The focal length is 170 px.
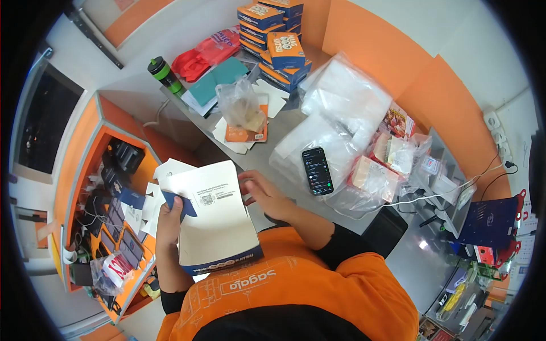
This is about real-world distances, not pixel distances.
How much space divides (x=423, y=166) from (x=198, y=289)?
856 mm

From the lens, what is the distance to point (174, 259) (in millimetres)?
311

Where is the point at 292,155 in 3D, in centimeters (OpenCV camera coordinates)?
(6.0, -6.3, 62.2)

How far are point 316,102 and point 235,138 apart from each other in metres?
0.344

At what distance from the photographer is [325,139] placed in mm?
614

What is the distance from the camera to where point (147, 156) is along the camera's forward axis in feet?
2.149

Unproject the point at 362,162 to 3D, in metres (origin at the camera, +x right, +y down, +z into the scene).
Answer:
(0.294, -0.036, 0.542)

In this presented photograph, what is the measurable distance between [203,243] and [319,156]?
468mm

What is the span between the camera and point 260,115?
625mm

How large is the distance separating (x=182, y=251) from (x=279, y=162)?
17.18 inches

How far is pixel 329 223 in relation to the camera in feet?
1.224

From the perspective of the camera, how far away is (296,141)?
2.052 ft

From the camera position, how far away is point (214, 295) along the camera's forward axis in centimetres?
22.2

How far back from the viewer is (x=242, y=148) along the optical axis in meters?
0.635

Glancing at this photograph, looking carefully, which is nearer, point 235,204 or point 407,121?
point 235,204

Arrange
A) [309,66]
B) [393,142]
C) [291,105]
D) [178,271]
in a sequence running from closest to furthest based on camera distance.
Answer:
[178,271], [393,142], [309,66], [291,105]

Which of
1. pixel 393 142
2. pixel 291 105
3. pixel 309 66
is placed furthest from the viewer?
pixel 291 105

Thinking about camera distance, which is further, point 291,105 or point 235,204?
point 291,105

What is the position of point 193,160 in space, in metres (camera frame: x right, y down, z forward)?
(-0.788, -0.125, 1.533)

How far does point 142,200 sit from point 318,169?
70.5cm

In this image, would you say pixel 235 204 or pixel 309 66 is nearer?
pixel 235 204

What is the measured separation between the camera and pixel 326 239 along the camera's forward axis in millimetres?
358

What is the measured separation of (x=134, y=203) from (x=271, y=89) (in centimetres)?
73.8
